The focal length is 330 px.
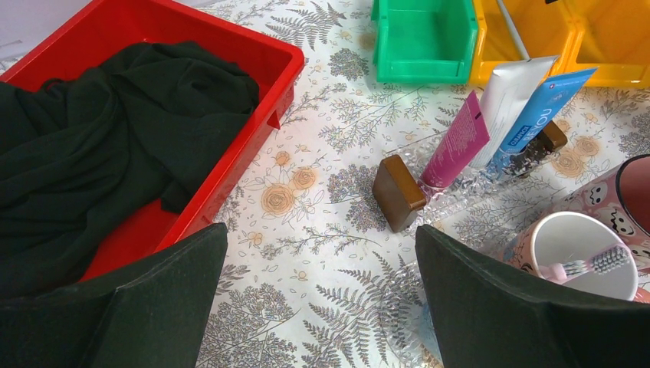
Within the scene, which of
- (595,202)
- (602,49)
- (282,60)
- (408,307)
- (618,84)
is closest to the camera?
(595,202)

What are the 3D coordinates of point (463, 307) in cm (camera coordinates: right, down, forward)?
(4.2, 3.6, 9.9)

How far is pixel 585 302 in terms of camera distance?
2.53 inches

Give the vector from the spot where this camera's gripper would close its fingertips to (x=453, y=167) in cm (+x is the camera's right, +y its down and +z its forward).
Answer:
(11.4, -3.6, 14.0)

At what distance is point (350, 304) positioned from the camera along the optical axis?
0.341m

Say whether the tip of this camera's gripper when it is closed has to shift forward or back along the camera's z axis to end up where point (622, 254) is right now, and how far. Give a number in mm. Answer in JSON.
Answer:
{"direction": "forward", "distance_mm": 66}

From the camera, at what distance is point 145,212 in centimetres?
37.3

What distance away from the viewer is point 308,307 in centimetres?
33.9

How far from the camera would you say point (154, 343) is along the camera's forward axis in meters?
0.087

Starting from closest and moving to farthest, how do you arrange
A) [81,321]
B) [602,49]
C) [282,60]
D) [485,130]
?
[81,321]
[485,130]
[282,60]
[602,49]

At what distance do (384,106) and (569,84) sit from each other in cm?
21.8

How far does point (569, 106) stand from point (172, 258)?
0.536 m

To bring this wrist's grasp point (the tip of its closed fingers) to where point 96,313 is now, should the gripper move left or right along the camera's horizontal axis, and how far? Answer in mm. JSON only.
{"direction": "left", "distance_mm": 44}

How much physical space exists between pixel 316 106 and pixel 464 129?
231 mm

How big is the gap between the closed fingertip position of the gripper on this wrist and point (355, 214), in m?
0.236

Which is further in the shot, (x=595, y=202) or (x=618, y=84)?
(x=618, y=84)

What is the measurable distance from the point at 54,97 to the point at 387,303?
42.5 centimetres

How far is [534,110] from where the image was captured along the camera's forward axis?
0.955 feet

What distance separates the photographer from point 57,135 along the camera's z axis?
32.6 cm

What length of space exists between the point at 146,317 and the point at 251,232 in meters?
0.292

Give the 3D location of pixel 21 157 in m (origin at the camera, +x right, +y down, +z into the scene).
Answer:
(-0.283, -0.028, 0.302)

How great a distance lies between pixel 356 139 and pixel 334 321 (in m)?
0.219

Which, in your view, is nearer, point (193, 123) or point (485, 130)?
point (485, 130)

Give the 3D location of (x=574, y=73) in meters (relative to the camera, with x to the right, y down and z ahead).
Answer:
(0.200, -0.092, 0.263)

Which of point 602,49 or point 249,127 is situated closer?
point 249,127

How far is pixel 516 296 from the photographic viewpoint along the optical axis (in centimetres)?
7.2

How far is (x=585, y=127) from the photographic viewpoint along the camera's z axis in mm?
436
